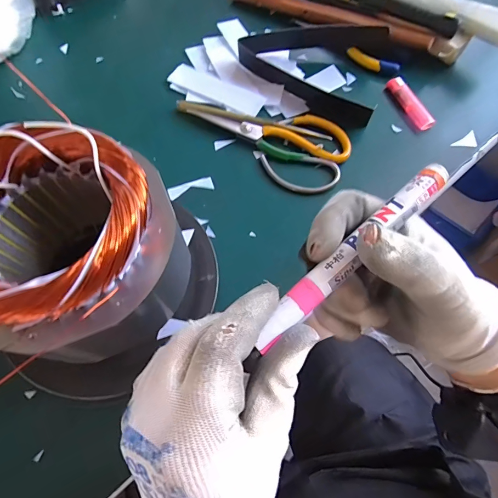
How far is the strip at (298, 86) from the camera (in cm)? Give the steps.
Opposite edges: (239, 39), (387, 39)
True size ≈ 18.3 cm
Apparent size = 387 − 239 = 148 px
Focal length ≈ 350 px
Depth = focal length × true size / apparent size = 350 × 18.3 / 148 = 43.3 cm
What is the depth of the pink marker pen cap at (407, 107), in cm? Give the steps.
Opposite edges: (389, 79), (427, 130)
True size ≈ 7.7 cm
Apparent size = √((427 − 389)² + (130 − 79)²) = 64 px
Depth = focal length × true size / apparent size = 350 × 7.7 / 64 = 42.1 cm
